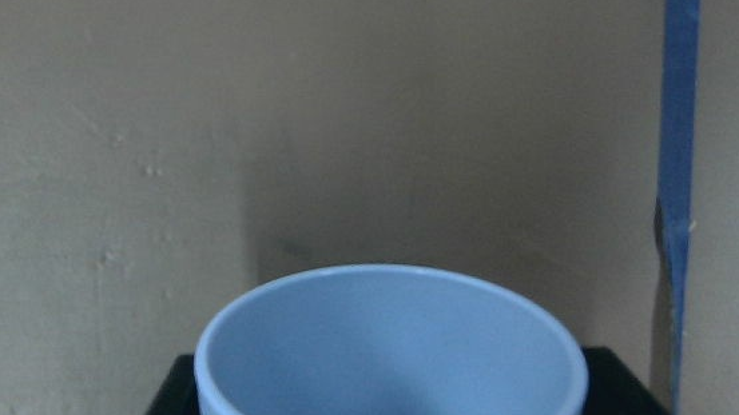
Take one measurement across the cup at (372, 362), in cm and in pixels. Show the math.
Real span: about 8.6 cm
Edge pixels: (195, 362), (584, 362)
Span in pixels = 584 - 195 = 389 px
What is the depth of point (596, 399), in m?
0.135
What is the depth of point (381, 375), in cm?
15.7
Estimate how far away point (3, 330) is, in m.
0.163
